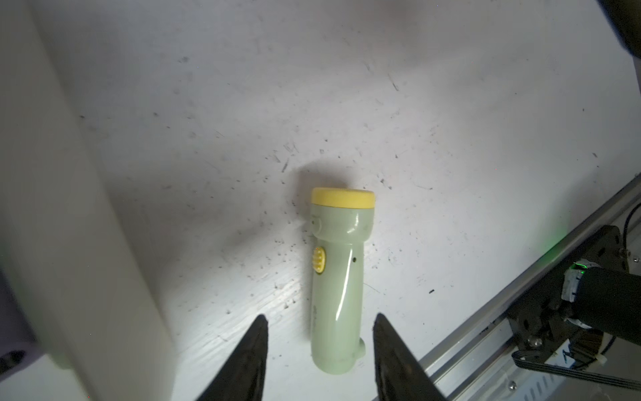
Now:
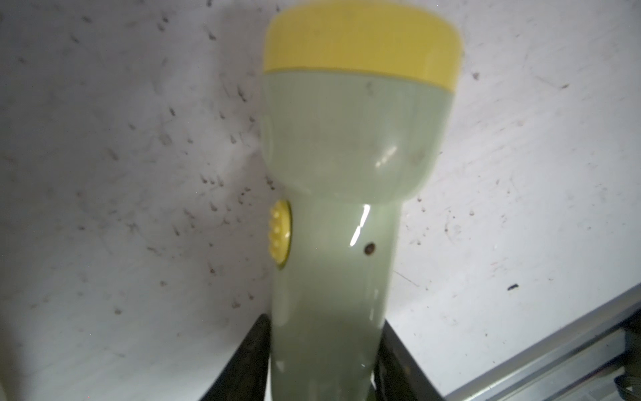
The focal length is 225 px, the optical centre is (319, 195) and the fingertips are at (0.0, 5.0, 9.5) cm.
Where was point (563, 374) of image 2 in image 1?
[479, 352]
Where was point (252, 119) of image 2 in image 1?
[297, 213]
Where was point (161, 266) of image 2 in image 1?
[252, 285]
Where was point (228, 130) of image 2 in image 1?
[287, 218]
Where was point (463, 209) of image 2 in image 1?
[396, 248]
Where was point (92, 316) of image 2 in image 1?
[216, 315]
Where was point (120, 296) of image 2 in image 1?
[230, 303]
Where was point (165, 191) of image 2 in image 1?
[258, 247]
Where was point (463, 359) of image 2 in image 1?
[413, 341]
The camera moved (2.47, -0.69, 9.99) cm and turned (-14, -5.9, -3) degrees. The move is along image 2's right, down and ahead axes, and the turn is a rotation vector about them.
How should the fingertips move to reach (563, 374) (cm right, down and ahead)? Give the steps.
Match in image 1: (479, 352)
Lens distortion: small
Without the rotation = (479, 352) rotated by (14, 5.9, 3) degrees = (485, 297)
Disparity in x = 485 - 563 = -78 px
Pixels from centre = 485 - 319 = 166 px
Depth = (focal length * move right - pixels from centre * move ahead) / disparity = (225 * 2.47 - 166 * 9.99) / (-78) = (555.75 - 1658.34) / (-78) = -1102.59 / (-78) = 14.1 cm
Right of the camera ~ 15.3 cm
Down from the camera ~ 10.5 cm
From the fingertips = (right, down, depth) - fingertips = (15.3, 10.5, 14.1) - (0.0, 5.0, 9.5) = (15.3, 5.5, 4.6) cm
Would the fingertips close on that exact spot? no
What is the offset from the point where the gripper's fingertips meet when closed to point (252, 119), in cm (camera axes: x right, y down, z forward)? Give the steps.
Match in image 1: (297, 213)
Lens distortion: small
Without the rotation = (297, 213) rotated by (14, 5.9, 3) degrees = (321, 157)
Disparity in x = 321 - 252 = 69 px
Pixels from centre = 321 - 319 = 2 px
Depth = (focal length * move right - pixels from centre * move ahead) / disparity = (225 * 2.47 - 2 * 9.99) / 69 = (555.75 - 19.98) / 69 = 535.77 / 69 = 7.8 cm
Right of the camera = (x - centre x) * depth / focal length = (252 - 319) * 7.8 / 225 = -2.3 cm
Down from the camera = (y - centre y) * depth / focal length = (119 - 195) * 7.8 / 225 = -2.6 cm
From the fingertips = (right, down, depth) - fingertips = (-2.3, -2.6, 7.8) - (0.0, 5.0, 9.5) = (-2.3, -7.6, -1.7) cm
Would the fingertips close on that exact spot? no
